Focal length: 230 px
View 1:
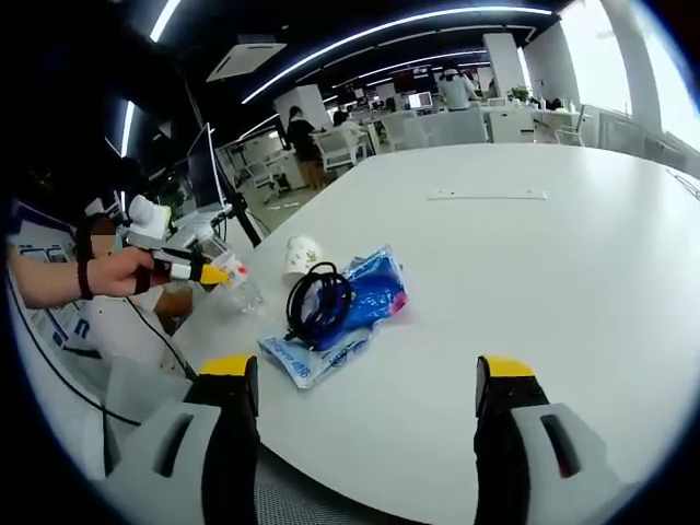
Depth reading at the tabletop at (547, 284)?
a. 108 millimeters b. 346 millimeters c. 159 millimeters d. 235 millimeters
d. 235 millimeters
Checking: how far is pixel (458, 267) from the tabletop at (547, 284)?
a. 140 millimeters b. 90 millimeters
a. 140 millimeters
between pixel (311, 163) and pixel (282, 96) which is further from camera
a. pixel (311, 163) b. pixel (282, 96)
b. pixel (282, 96)
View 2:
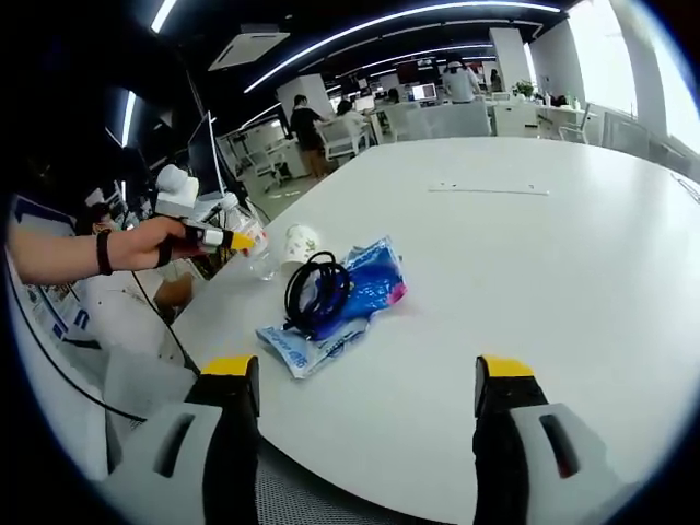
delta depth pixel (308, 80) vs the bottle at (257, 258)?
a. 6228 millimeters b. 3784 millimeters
b. 3784 millimeters
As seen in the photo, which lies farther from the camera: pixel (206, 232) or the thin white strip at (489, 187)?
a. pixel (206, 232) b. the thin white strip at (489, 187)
b. the thin white strip at (489, 187)
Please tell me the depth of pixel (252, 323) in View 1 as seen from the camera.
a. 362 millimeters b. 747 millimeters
a. 362 millimeters
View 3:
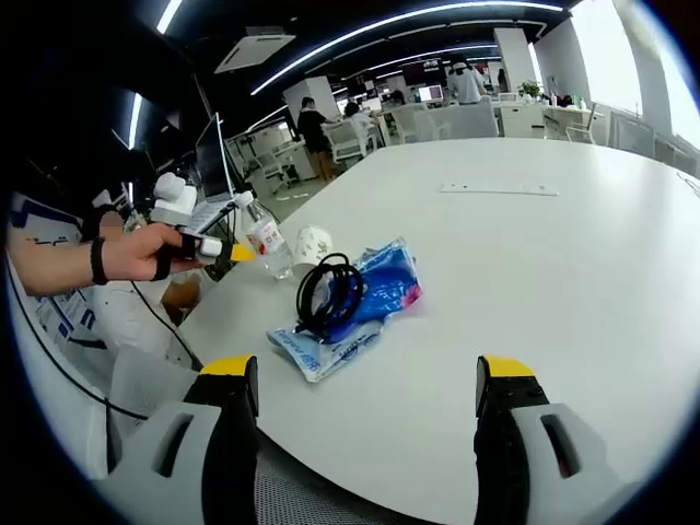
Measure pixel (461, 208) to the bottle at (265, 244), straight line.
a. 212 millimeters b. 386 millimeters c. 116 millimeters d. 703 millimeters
b. 386 millimeters
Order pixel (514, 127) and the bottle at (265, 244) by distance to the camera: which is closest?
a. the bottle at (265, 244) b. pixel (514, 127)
a. the bottle at (265, 244)
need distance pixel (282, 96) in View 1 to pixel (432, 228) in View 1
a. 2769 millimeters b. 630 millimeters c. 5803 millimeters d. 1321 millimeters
c. 5803 millimeters
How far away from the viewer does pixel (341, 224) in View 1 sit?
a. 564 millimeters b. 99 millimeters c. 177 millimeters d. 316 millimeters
a. 564 millimeters
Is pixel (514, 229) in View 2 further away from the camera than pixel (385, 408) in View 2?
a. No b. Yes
b. Yes
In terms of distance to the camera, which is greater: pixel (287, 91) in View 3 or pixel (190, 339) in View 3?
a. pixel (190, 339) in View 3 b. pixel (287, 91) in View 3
b. pixel (287, 91) in View 3
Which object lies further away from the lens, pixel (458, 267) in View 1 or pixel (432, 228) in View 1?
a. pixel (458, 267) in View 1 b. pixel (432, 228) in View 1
b. pixel (432, 228) in View 1
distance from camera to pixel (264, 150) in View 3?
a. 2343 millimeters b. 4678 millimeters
b. 4678 millimeters
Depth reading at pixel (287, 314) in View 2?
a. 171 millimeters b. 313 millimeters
b. 313 millimeters
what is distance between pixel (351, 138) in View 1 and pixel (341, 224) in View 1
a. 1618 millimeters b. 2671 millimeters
b. 2671 millimeters
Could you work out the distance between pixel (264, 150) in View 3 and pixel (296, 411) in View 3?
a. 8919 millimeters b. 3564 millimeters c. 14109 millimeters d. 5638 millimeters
d. 5638 millimeters
